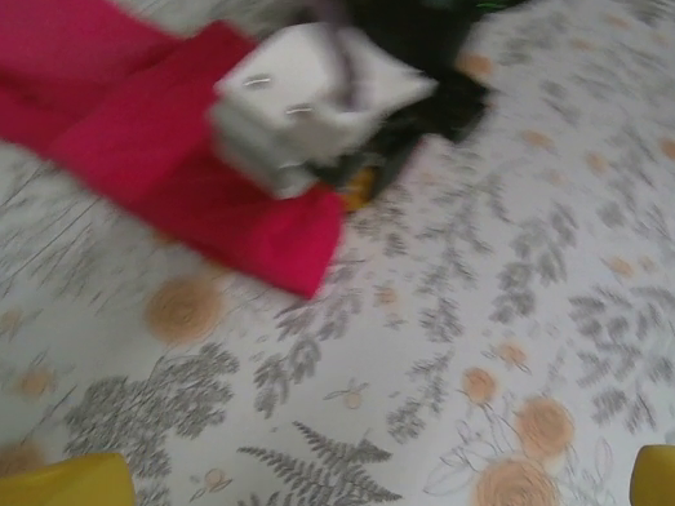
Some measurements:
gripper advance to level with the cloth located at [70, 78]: 302 mm.
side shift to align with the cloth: 210 mm left.
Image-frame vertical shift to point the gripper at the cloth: Up.
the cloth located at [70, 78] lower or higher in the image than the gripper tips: Higher.
